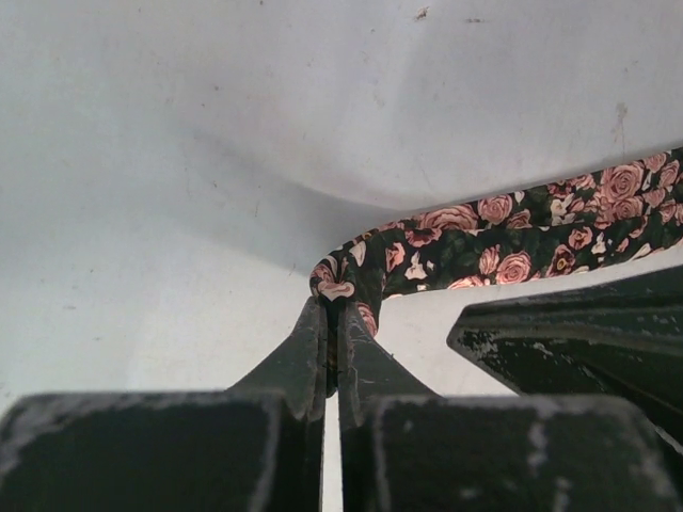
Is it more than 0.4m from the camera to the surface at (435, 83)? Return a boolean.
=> false
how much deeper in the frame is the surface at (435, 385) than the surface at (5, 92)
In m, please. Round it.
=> 0.10m
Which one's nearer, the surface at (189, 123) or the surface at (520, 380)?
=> the surface at (520, 380)
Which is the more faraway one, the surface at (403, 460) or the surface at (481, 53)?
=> the surface at (481, 53)
